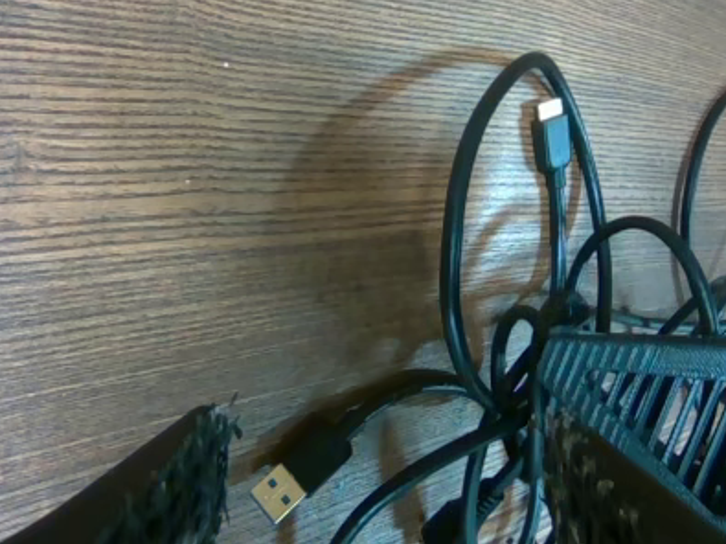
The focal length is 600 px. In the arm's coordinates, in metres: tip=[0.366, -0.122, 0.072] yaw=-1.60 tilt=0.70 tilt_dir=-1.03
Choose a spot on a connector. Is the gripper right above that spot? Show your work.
Connector: pixel (317, 454)
Where the gripper would land: (212, 322)
Gap right in the image ≈ 0.030 m
Gap up in the image ≈ -0.045 m
Image right, in the arm's axes = (cos(yaw), sin(yaw)) = (cos(-1.60), sin(-1.60)) = (-0.029, -1.000)
Image up, in the arm's axes = (-sin(yaw), cos(yaw)) = (1.000, -0.029)
Move = gap right × image right + gap up × image up = 0.030 × (-0.029, -1.000) + (-0.045) × (1.000, -0.029) = (-0.046, -0.029) m
New position = tip + move = (0.366, -0.122) + (-0.046, -0.029) = (0.320, -0.151) m
Length of the move = √((-0.046)² + (-0.029)²) = 0.054 m
Lined up (within 0.02 m)? 0.054 ≥ 0.02, so no
